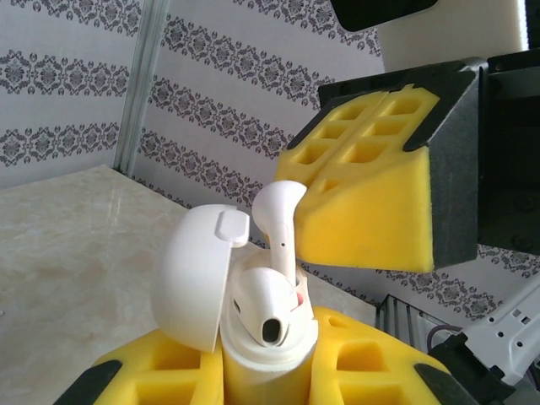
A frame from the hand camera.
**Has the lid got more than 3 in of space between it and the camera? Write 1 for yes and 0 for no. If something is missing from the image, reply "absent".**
0

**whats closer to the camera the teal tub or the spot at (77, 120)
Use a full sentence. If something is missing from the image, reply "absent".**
absent

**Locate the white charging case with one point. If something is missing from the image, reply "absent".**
(263, 353)

